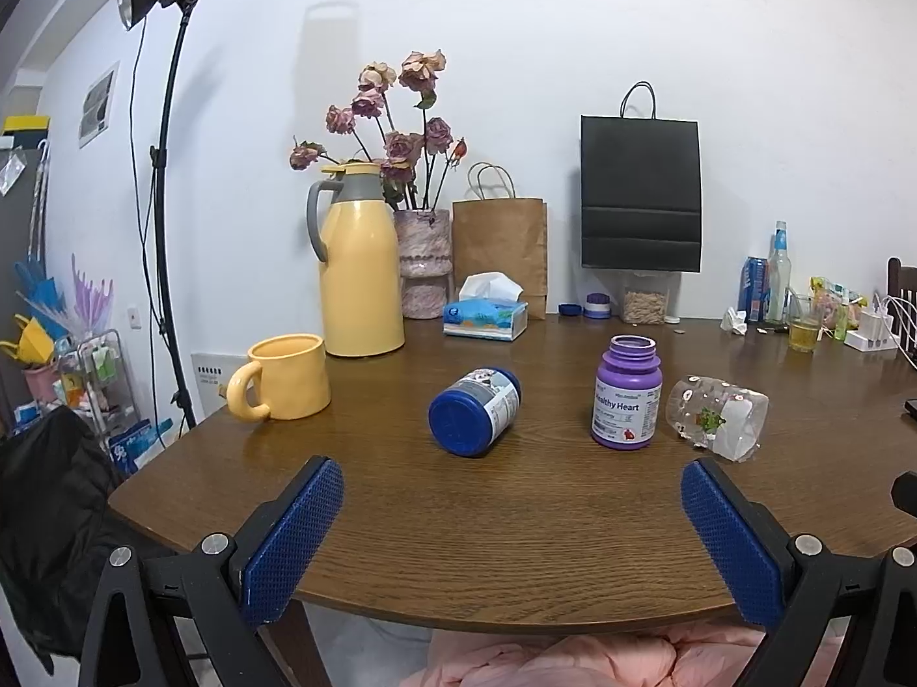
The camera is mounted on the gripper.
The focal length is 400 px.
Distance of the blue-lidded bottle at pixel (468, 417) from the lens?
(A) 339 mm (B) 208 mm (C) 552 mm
A
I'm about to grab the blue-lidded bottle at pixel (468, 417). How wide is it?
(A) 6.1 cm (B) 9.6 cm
A
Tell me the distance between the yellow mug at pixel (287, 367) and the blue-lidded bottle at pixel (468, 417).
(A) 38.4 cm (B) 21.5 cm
B
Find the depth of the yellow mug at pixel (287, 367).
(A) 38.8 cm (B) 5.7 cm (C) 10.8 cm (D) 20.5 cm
A
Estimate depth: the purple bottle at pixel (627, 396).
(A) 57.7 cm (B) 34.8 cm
B
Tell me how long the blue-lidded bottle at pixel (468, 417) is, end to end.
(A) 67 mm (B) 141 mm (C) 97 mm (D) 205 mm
C
